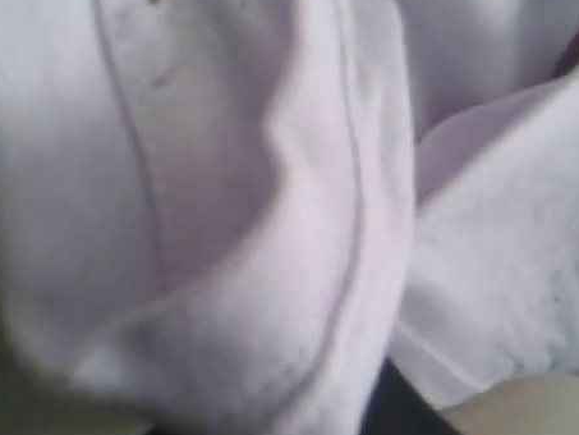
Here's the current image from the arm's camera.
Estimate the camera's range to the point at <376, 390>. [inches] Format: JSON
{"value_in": 3.4}
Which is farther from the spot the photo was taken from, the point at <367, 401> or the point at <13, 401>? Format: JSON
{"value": "point at <13, 401>"}
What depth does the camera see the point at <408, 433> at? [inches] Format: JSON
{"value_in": 3.0}
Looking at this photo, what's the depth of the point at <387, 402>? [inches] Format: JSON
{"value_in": 3.3}
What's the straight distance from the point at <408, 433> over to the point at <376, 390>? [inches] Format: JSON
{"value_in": 0.4}
